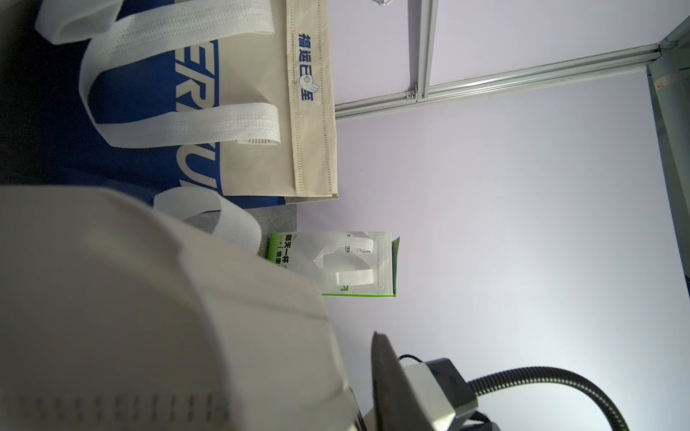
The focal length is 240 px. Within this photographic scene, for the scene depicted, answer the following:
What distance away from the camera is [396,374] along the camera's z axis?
72mm

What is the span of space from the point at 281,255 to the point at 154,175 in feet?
1.132

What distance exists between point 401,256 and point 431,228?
0.369 ft

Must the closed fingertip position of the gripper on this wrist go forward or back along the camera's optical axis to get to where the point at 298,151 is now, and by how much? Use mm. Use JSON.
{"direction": "forward", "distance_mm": 94}

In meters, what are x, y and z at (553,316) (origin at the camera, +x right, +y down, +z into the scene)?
(0.510, 0.242, 0.600)

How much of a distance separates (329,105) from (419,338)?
654mm

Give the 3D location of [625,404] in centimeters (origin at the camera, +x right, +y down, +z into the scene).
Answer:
(63.4, 41.2, 55.1)

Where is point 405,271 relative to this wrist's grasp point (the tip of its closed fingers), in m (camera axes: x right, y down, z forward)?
(0.163, 0.108, 0.596)

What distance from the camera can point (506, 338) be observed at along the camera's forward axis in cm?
61.9

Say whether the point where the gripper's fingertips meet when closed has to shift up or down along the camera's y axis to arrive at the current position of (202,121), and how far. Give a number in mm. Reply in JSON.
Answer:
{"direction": "up", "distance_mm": 110}

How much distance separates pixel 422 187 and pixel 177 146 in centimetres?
62.9

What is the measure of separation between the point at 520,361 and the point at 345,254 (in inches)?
20.90

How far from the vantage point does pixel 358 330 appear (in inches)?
27.73

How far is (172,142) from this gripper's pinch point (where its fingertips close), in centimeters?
17.0

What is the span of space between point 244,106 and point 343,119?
0.648 meters

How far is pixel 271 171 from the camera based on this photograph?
0.186 meters

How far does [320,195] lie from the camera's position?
190 millimetres

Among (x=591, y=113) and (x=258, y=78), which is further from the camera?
(x=591, y=113)

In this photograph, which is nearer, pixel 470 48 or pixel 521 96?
pixel 470 48

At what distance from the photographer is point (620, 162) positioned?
601 millimetres

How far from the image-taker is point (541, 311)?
0.607 m

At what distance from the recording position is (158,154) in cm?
17.4

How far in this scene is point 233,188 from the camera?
7.20 inches

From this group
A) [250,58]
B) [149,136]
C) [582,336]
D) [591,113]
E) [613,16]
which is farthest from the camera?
[591,113]

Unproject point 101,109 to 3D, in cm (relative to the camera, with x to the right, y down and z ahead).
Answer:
(-17.9, -7.0, 17.6)

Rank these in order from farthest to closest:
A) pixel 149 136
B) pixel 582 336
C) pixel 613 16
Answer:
pixel 582 336 > pixel 613 16 > pixel 149 136

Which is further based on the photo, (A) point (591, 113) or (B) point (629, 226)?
(A) point (591, 113)
